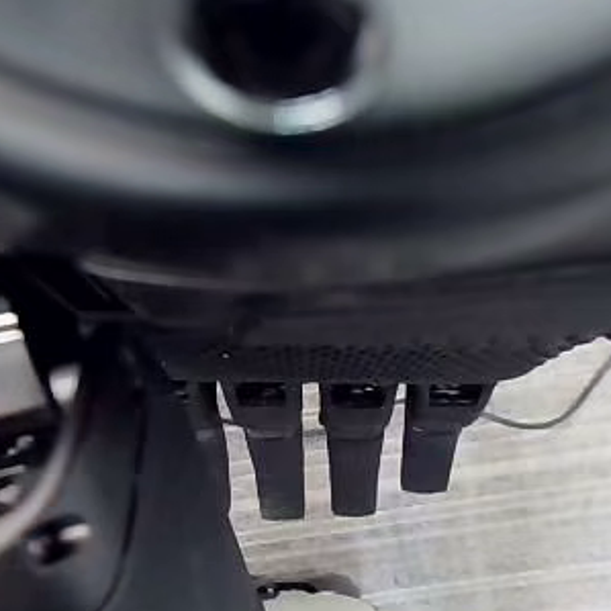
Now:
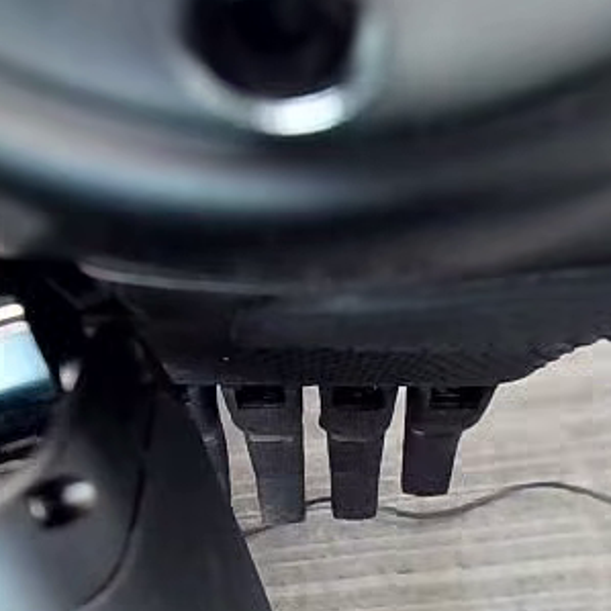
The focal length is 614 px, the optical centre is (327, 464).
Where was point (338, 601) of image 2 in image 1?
hidden
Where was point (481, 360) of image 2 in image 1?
on the gripper
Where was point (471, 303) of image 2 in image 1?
on the gripper
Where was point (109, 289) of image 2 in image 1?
on the gripper
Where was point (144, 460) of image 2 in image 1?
on the gripper
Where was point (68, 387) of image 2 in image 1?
on the gripper
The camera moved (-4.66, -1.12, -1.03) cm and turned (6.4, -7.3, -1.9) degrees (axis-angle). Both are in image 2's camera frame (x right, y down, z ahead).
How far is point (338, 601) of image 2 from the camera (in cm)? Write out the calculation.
In image 1: hidden, so can't triangulate
Depth ≈ 61.7 cm
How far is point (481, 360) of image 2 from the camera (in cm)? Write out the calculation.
In image 1: it moves with the camera, so can't triangulate
Depth ≈ 8.5 cm
